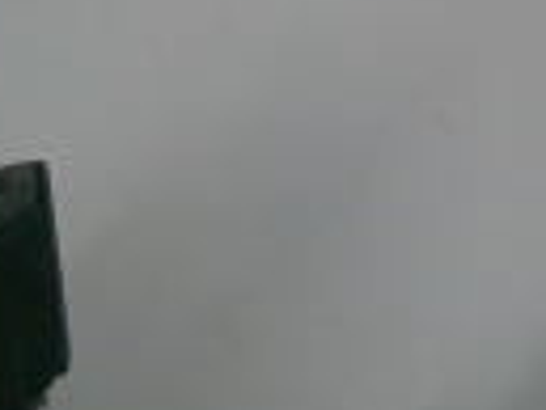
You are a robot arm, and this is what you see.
Measure how far the spot at (467, 259) and the spot at (179, 276) are from each other.
[A] 100 millimetres [B] 57 millimetres [C] 33 millimetres
Answer:
[B]
Give me the direct distance from the spot at (285, 183) to the spot at (222, 234).
[A] 17 millimetres [B] 28 millimetres
Answer:
[A]
Tell me the distance between the spot at (196, 141) and the spot at (222, 285).
[A] 35 millimetres [B] 16 millimetres
Answer:
[A]
